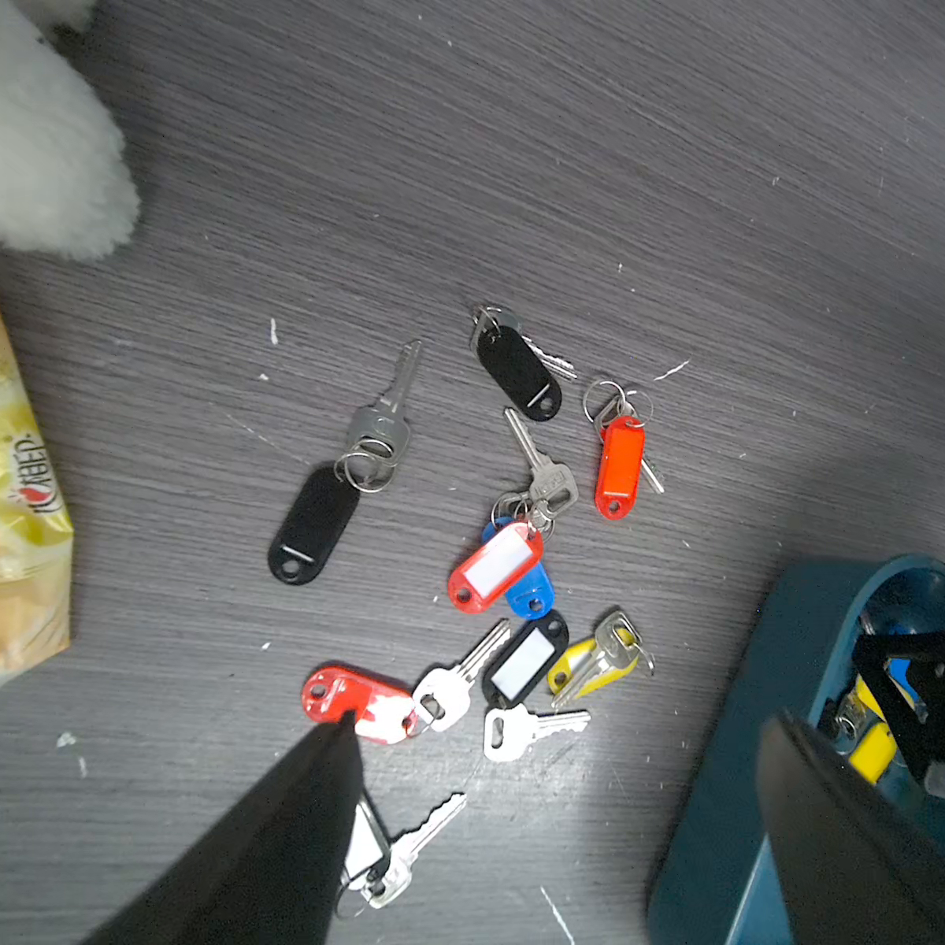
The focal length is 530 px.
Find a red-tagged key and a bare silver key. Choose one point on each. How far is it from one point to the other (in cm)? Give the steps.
Red-tagged key: at (507, 556), depth ≈ 23.7 cm
Bare silver key: at (413, 841), depth ≈ 23.4 cm
Gap in the image plane ≈ 12.5 cm
Depth gap = 23.7 − 23.4 = 0.3 cm
Distance = √(gap in the image plane² + depth gap²) = √(12.5² + 0.3²) = 12.5 cm
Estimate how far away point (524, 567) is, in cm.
23.9
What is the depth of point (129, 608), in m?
0.200
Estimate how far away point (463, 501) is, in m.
0.242
